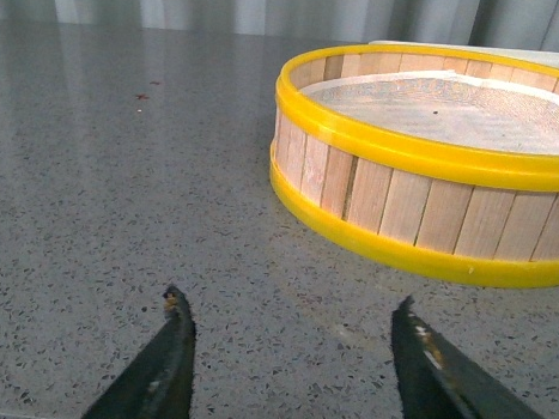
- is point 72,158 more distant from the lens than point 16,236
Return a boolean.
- True
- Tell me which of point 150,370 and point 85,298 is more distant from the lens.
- Point 85,298.
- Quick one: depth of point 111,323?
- About 8 inches.
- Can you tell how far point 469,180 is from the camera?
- About 8 inches.
